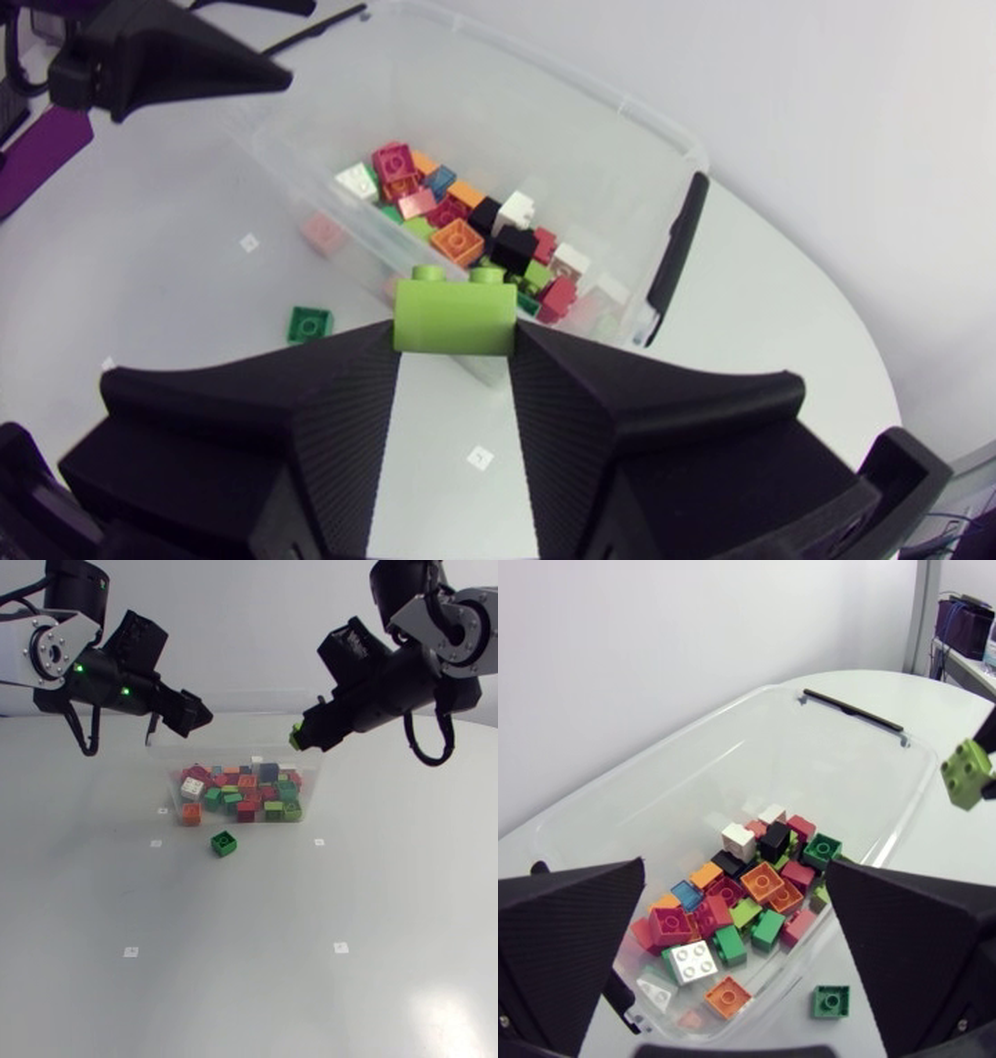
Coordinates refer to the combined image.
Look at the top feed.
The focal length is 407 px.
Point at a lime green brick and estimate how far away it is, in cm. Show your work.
Pixel: (456, 309)
Edges: (396, 309), (515, 312)
Apparent size = sqrt((515 - 396)^2 + (312 - 309)^2) = 119 px
Physical size: about 3.1 cm
Depth = focal length * physical size / apparent size = 407 * 3.1 / 119 = 10.6 cm
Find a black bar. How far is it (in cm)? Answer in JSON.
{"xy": [677, 252], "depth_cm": 17.3}
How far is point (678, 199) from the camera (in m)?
0.21
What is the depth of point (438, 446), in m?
0.27
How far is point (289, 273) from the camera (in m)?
0.34
